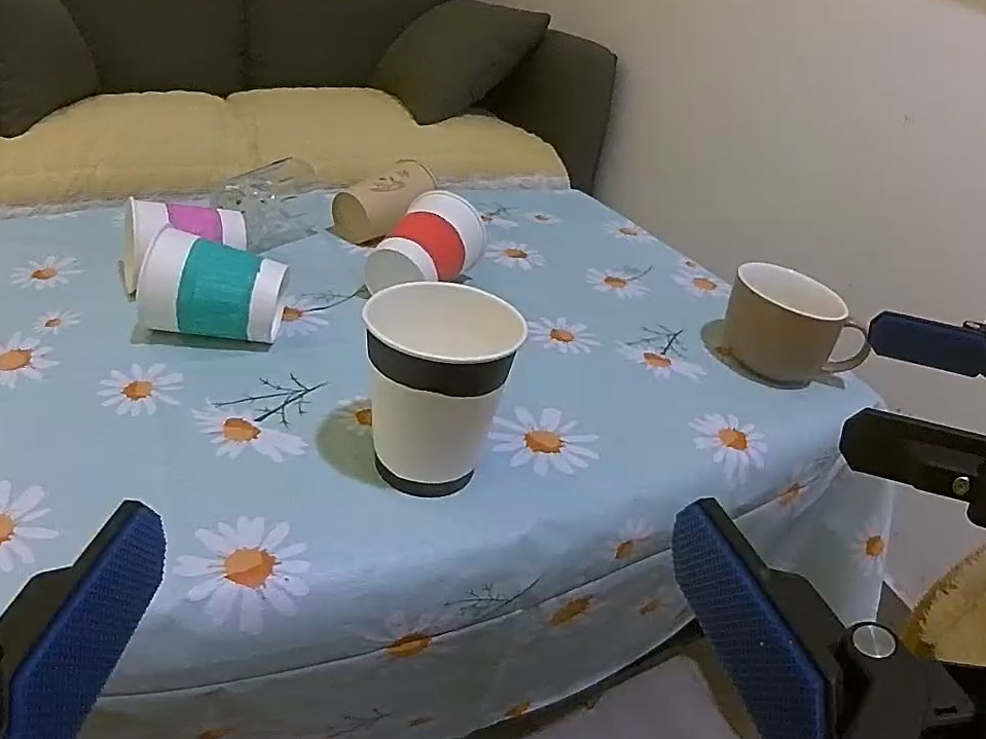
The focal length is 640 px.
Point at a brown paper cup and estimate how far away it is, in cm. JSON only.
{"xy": [380, 200], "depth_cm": 56.5}
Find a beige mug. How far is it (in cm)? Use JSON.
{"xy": [784, 322], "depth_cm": 41.1}
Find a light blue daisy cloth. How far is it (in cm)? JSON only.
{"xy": [29, 425], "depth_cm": 31.5}
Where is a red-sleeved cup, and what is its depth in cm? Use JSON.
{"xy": [427, 252], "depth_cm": 46.0}
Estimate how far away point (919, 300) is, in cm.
62.2
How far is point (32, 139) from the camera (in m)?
0.861
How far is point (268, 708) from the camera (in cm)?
28.3
